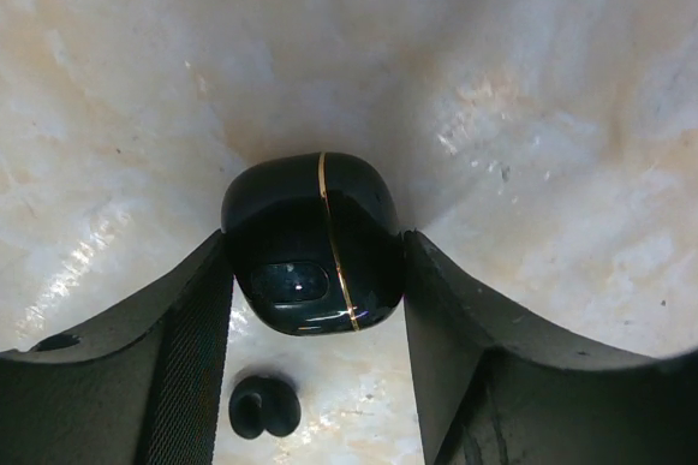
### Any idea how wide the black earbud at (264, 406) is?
I'd estimate 1.0 in.

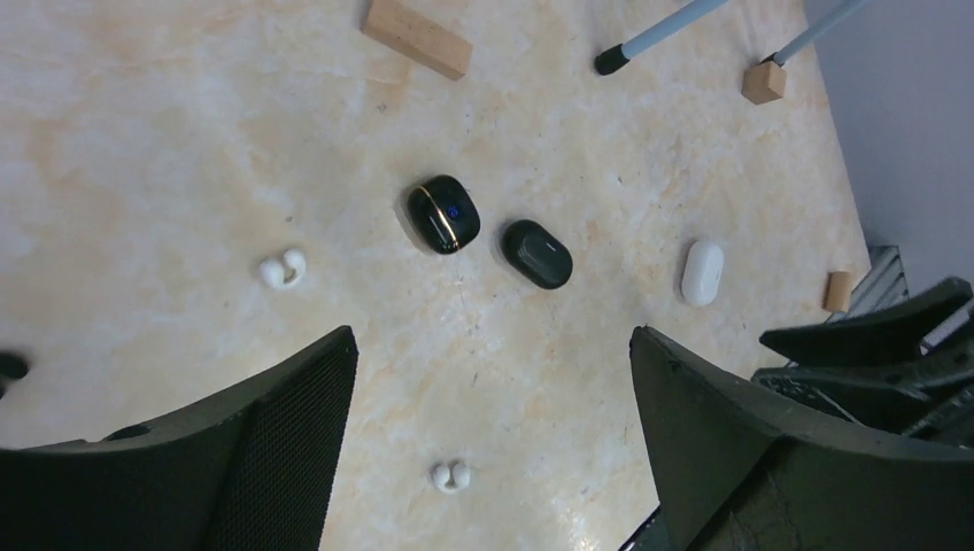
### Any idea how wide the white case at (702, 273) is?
I'd estimate 1.5 in.

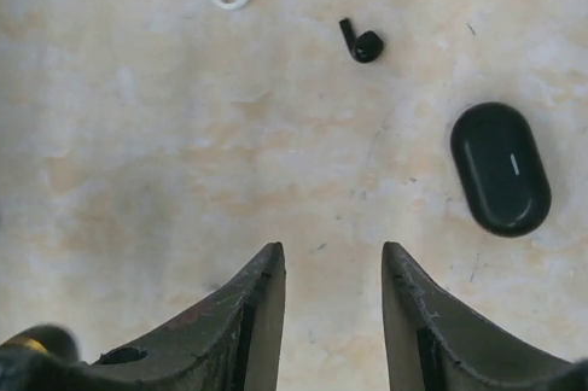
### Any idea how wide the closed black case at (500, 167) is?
I'd estimate 1.5 in.

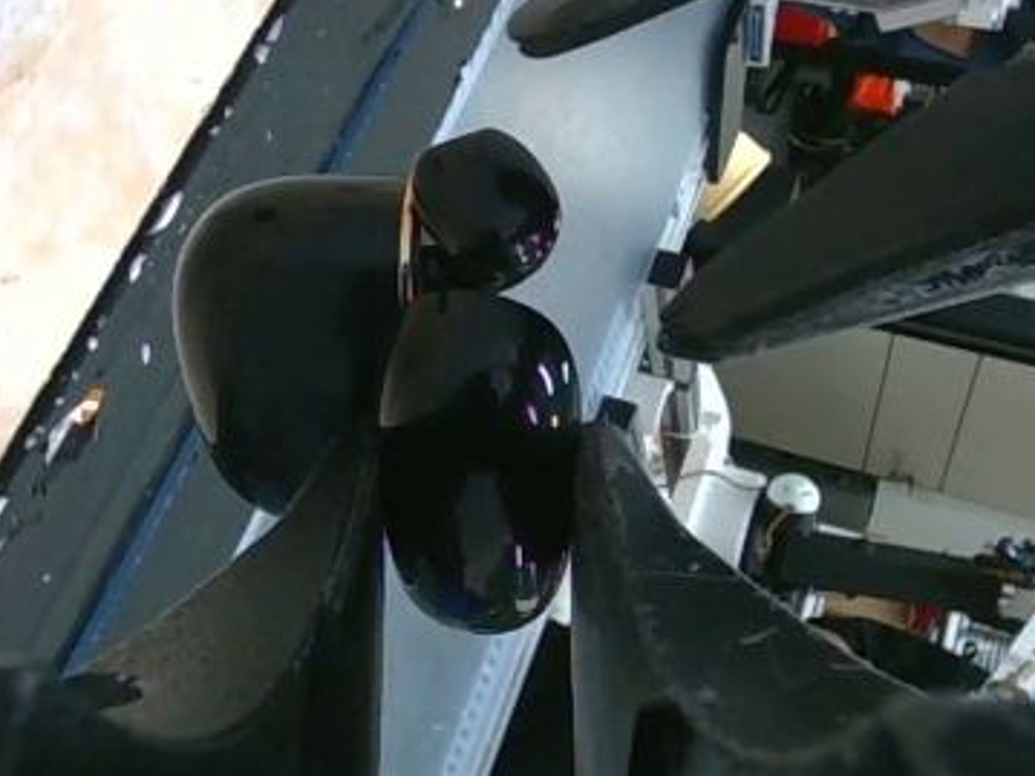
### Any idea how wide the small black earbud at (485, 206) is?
I'd estimate 0.7 in.

